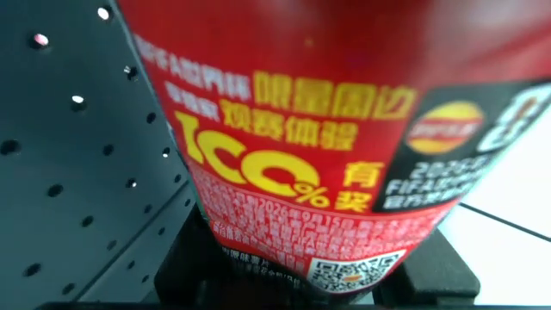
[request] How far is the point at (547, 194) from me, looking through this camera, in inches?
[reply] 9.7
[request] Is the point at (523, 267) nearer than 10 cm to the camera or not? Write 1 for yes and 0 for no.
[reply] 0
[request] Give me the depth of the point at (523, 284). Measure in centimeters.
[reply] 19.1
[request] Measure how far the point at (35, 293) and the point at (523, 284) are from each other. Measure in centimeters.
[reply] 28.4
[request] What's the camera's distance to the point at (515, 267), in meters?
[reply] 0.199
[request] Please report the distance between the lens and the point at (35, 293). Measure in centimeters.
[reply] 11.6
